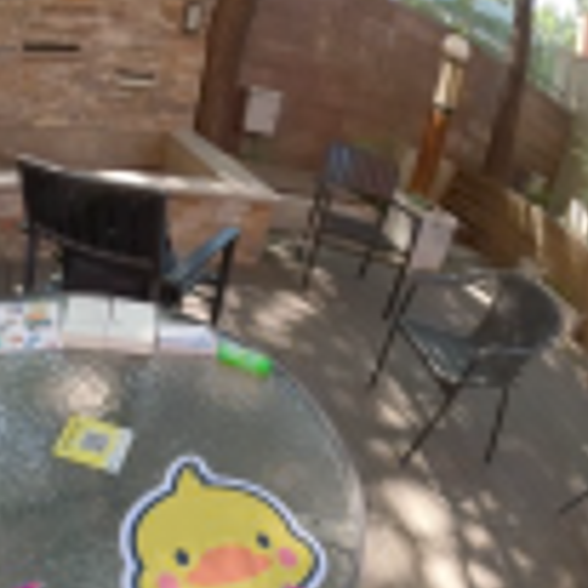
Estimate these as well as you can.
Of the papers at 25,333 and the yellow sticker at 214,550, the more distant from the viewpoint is the papers.
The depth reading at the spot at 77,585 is 0.41 m.
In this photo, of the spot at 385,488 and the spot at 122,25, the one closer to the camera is the spot at 385,488.
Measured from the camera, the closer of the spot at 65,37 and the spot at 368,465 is the spot at 368,465.
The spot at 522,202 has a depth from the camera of 4.90 m.
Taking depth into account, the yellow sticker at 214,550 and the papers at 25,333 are 0.49 m apart.
